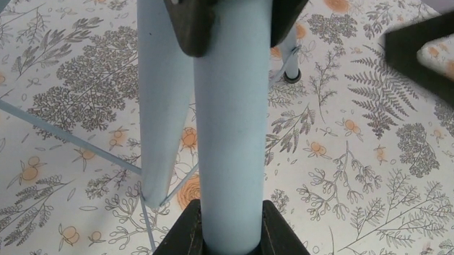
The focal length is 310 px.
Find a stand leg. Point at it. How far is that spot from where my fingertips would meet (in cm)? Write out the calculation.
Where the fingertips would meet: at (232, 217), depth ≈ 9.5 cm
Stand leg: at (232, 68), depth ≈ 5.3 cm
Ahead = object depth − fingertip depth = 5.3 − 9.5 = -4.2 cm
Right of the fingertips ≈ -0.1 cm
Down from the fingertips ≈ -4.0 cm
Straight-line distance = √(ahead² + right² + down²) = √((-4.2)² + (-0.1)² + (-4.0)²) = 5.8 cm
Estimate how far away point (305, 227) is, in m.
0.288
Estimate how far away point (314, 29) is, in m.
0.428
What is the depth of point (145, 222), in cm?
25.9
